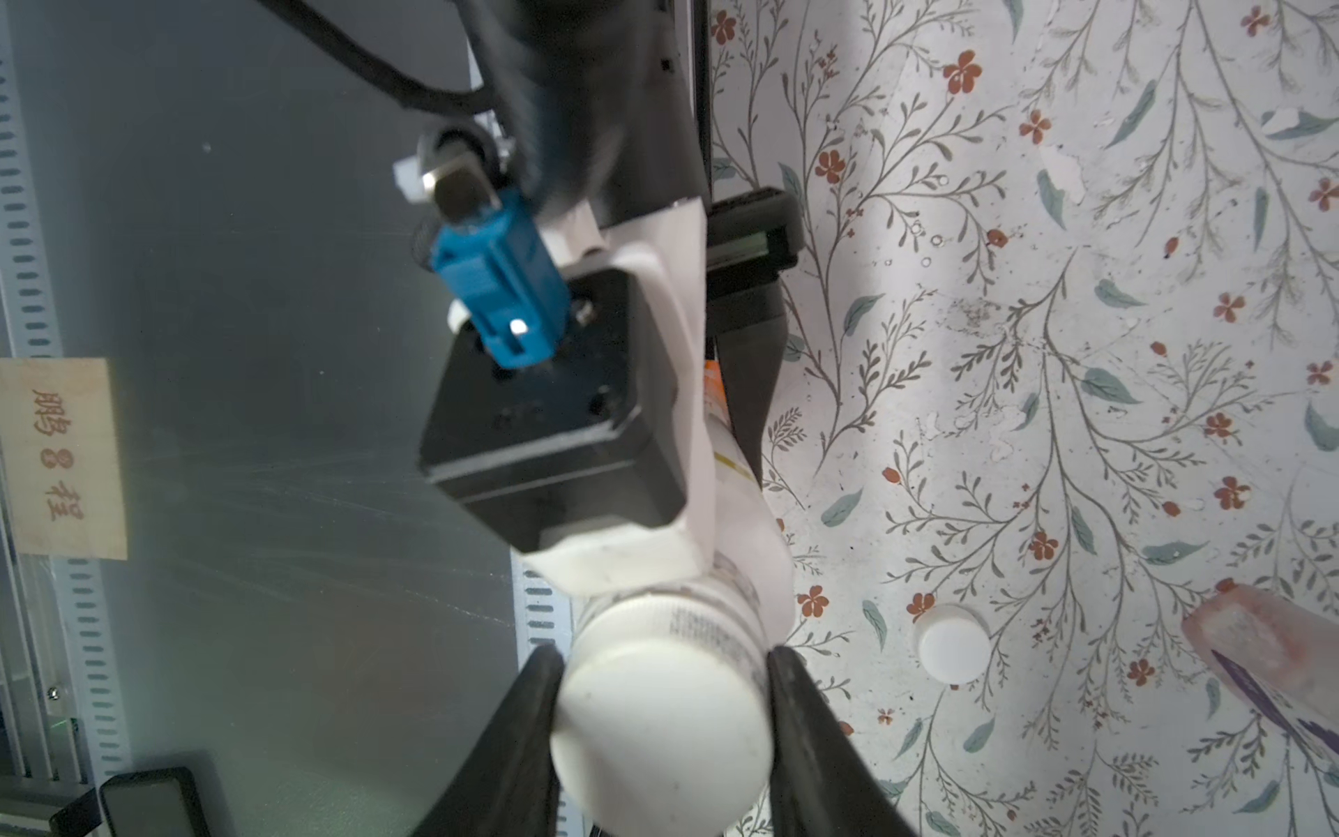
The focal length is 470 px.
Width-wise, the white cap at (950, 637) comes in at 4 cm.
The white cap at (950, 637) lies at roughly 27 cm from the camera.
